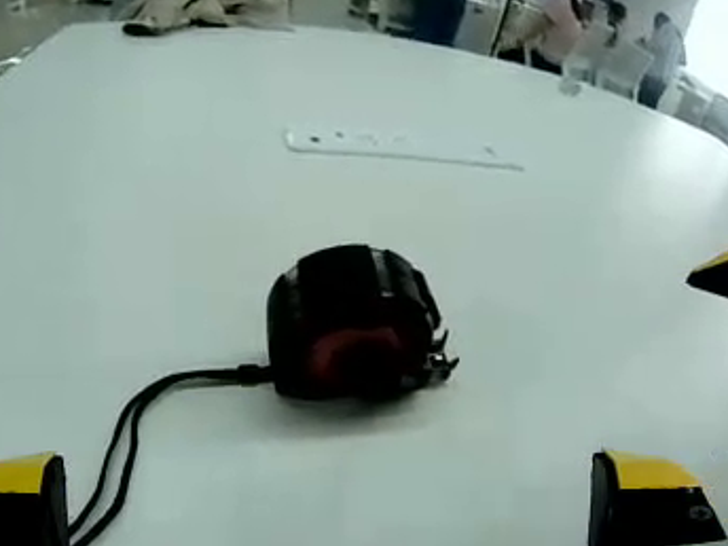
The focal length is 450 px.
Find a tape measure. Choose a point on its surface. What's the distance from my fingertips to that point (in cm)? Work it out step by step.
Where the fingertips would meet: at (363, 453), depth ≈ 11.6 cm
Tape measure: at (358, 320), depth ≈ 19.9 cm
Ahead = object depth − fingertip depth = 19.9 − 11.6 = 8.3 cm
Right of the fingertips ≈ 0.0 cm
Down from the fingertips ≈ -2.4 cm
Total distance = √(ahead² + right² + down²) = √(8.3² + 0.0² + (-2.4)²) = 8.6 cm
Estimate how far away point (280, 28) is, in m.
0.88
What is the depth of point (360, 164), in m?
0.46
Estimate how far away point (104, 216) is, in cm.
32.4
